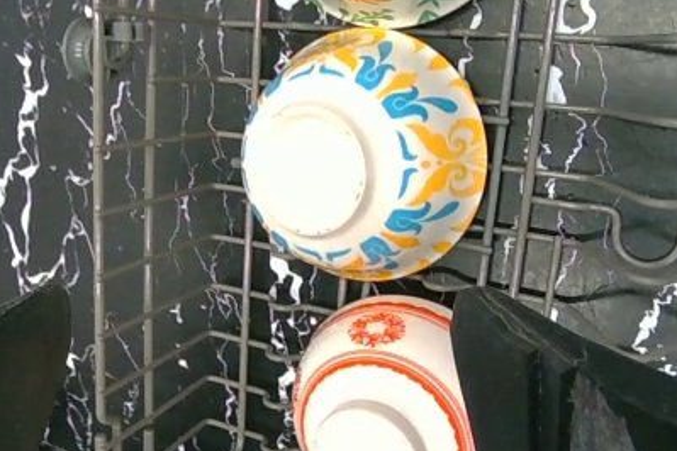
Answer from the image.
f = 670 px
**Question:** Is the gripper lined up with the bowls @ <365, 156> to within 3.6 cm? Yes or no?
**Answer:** no

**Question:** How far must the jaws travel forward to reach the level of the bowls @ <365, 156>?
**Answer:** 105 mm

